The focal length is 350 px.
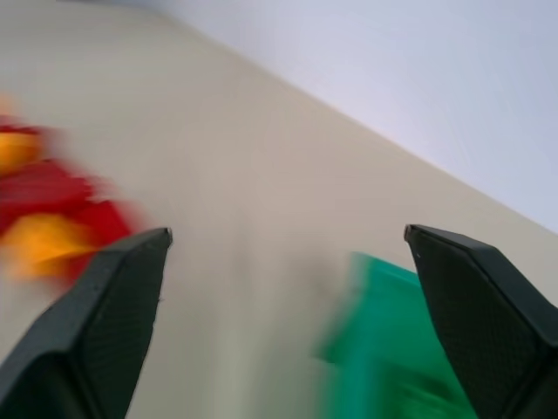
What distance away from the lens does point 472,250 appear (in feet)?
0.242

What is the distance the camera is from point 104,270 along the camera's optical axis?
0.221 ft

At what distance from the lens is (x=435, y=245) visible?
86 mm

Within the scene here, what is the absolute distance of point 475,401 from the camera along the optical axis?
71 millimetres

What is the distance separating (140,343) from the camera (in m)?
0.076

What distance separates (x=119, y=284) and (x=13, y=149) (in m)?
0.290

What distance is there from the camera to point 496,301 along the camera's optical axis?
2.52 inches

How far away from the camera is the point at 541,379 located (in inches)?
2.27

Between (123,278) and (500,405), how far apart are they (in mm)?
77

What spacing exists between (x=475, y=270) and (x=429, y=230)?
0.024 meters

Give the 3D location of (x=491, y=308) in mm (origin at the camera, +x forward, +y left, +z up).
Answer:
(65, -42, -20)

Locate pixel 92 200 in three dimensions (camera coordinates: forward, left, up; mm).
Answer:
(262, 139, 5)

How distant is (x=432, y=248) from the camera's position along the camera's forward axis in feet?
0.287

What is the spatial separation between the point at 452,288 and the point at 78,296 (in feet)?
0.255

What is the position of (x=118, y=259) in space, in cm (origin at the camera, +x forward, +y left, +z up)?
(7.1, 3.2, -1.1)

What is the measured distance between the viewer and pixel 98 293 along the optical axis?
0.062m
